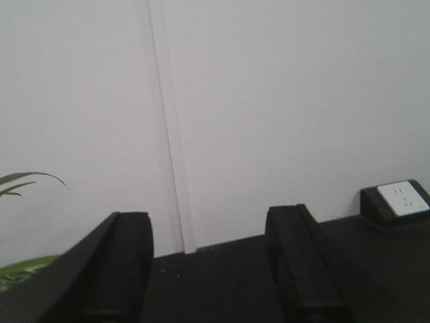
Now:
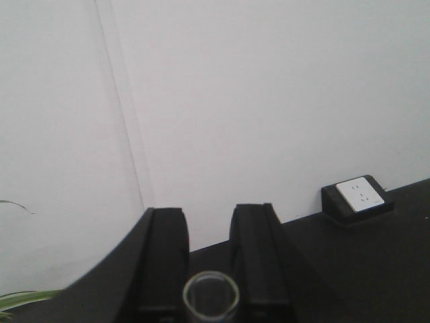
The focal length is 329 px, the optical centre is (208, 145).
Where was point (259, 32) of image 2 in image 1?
[305, 22]
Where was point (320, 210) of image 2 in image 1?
[358, 213]
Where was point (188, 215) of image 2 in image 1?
[220, 206]
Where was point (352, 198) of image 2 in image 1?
[394, 202]
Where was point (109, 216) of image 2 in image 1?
[143, 199]
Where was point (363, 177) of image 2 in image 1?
[407, 181]
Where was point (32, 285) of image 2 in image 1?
hidden
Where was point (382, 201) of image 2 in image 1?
[427, 207]
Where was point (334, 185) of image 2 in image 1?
[376, 187]
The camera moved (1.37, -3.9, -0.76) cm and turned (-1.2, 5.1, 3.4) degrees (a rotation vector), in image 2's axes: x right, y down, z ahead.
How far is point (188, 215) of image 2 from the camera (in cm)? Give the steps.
Match in image 1: (220, 206)
Lens distortion: small
Corrected for the turn = (220, 206) rotated by (1.2, -5.1, -3.4) degrees = (194, 199)
Parallax in y = 199 − 215 = -16 px
Pixels from centre = 199 − 145 = 54 px
Depth = (focal length × move down − pixels from centre × move ahead) ÷ parallax = (329 × (-3.9) − 54 × (-0.76)) ÷ (-16) = (-1283.1 − (-41.04)) ÷ (-16) = -1242.06 ÷ (-16) = 77.6 cm
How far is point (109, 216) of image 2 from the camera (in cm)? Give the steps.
Match in image 1: (143, 199)
Lens distortion: small
Corrected for the turn = (143, 199) rotated by (1.2, -5.1, -3.4) degrees = (115, 198)
Parallax in y = 198 − 216 = -18 px
Pixels from centre = 198 − 145 = 53 px
Depth = (focal length × move down − pixels from centre × move ahead) ÷ parallax = (329 × (-3.9) − 53 × (-0.76)) ÷ (-18) = (-1283.1 − (-40.28)) ÷ (-18) = -1242.82 ÷ (-18) = 69.0 cm
